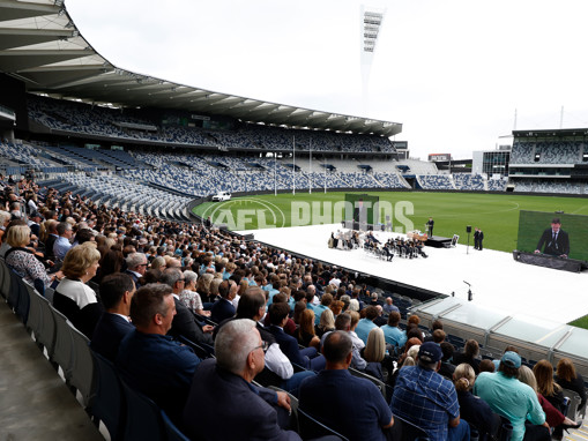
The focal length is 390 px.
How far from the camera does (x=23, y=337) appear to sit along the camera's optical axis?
5.43 m

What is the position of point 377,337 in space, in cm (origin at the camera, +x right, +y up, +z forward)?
(106, -149, 497)

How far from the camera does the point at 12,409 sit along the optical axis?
380 cm

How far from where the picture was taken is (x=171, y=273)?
218 inches

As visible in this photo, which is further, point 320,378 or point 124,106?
point 124,106

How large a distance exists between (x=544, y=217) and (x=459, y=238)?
659 cm

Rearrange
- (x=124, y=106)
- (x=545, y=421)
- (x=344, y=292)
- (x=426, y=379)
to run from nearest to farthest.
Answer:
(x=426, y=379) < (x=545, y=421) < (x=344, y=292) < (x=124, y=106)

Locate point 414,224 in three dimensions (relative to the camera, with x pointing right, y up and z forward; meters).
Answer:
(10.15, -0.34, 32.93)

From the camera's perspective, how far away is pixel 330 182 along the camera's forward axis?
76832 mm

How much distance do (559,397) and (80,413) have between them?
562 centimetres

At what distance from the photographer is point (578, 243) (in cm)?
1920

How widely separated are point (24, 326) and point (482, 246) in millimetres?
23483

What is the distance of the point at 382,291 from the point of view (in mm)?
15752

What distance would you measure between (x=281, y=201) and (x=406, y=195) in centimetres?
2423

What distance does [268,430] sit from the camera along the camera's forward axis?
2.23m

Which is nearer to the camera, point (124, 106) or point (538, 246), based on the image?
point (538, 246)

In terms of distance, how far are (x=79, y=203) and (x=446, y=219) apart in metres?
29.6

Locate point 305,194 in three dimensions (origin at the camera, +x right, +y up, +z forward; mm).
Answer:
(1865, 4117, 62412)

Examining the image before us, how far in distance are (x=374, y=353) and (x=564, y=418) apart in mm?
2396

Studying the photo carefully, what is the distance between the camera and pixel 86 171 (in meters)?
38.6

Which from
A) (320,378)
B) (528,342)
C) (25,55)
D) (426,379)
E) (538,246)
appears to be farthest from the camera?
(25,55)

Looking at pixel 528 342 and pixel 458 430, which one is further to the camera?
pixel 528 342

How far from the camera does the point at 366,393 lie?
292 centimetres
